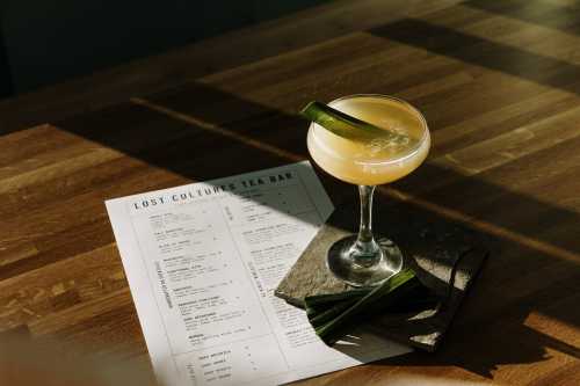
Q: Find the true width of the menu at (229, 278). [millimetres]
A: approx. 198 millimetres
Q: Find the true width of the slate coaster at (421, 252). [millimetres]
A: approx. 108 millimetres
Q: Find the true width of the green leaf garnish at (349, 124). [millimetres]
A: approx. 16 millimetres
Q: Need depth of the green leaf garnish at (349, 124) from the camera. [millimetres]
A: approx. 1025 millimetres
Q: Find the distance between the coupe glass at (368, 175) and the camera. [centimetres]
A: approx. 101.8 centimetres
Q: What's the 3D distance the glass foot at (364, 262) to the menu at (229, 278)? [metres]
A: approx. 0.110 metres
